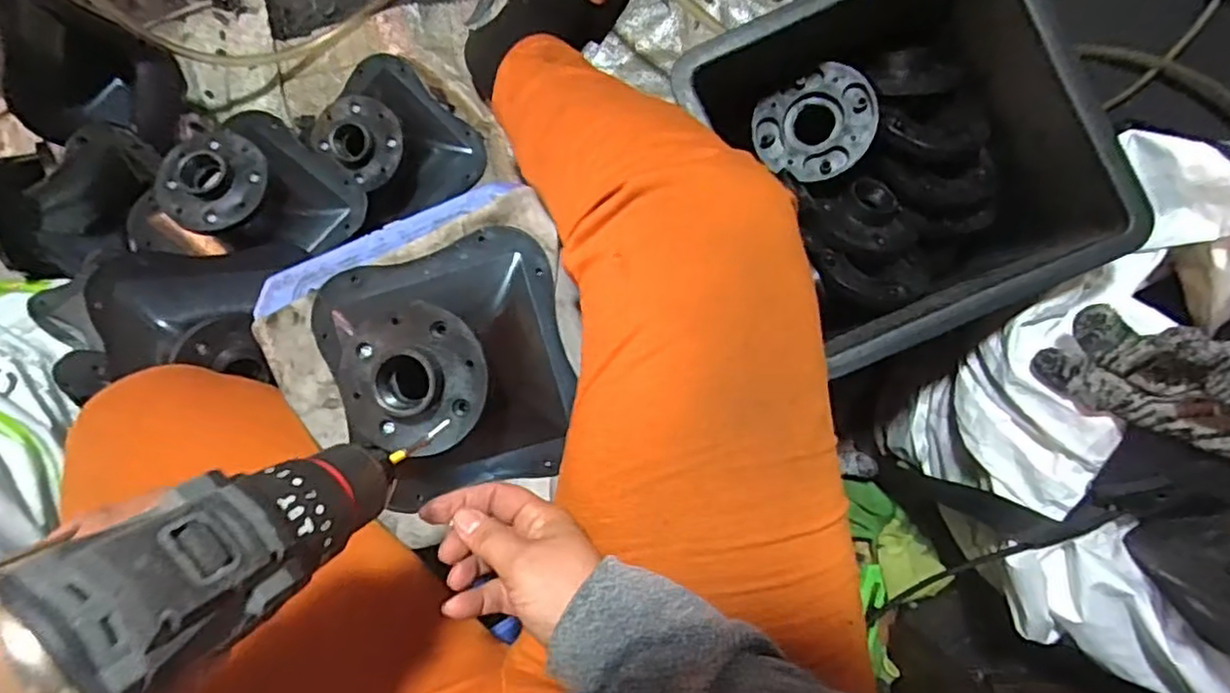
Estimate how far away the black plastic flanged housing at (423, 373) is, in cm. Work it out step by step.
Endpoints: (472, 232), (549, 477)
Real size ≈ 17.7 cm
Size in pixels = √((549 - 472)² + (477 - 232)²) = 257 px
Focal length ≈ 650 px
Depth = focal length · real size / size in pixels = 650 · 17.7 / 257 = 44.8 cm
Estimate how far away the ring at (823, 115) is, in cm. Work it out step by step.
Endpoints: (760, 159), (875, 90)
Real size ≈ 11.0 cm
Size in pixels = √((875 - 760)² + (159 - 90)²) = 134 px
Depth = focal length · real size / size in pixels = 650 · 11.0 / 134 = 53.4 cm
